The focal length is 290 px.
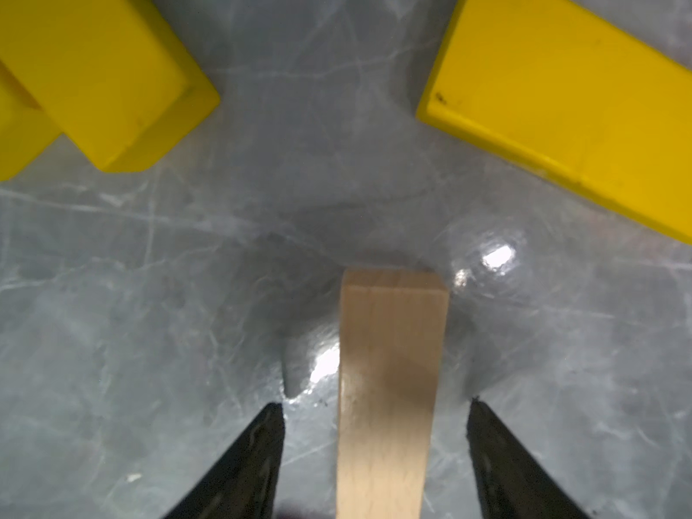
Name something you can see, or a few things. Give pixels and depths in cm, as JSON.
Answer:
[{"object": "short plain-wood plank", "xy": [388, 360], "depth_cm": 8.4}]

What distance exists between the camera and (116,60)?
0.066m

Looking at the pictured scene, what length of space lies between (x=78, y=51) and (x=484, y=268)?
113 mm

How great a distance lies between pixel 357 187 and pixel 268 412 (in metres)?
0.067

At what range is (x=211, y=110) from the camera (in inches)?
3.09

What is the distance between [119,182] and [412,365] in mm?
97

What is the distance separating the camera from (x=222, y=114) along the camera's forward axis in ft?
0.263

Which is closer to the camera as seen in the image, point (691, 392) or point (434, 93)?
point (434, 93)

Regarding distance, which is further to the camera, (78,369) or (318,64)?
(78,369)

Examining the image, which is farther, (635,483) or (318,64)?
(635,483)

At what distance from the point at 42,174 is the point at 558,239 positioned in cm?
15.1

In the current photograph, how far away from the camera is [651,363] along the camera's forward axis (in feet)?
0.313

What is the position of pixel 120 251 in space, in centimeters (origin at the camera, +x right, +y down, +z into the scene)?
(-6.8, -0.3, 9.3)

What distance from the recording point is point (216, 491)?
0.208 feet

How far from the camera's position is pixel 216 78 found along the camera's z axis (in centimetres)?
7.8

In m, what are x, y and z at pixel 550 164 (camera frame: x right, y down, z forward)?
(0.049, -0.021, 0.066)

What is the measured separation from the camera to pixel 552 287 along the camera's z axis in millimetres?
89

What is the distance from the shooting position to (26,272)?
9.6 centimetres
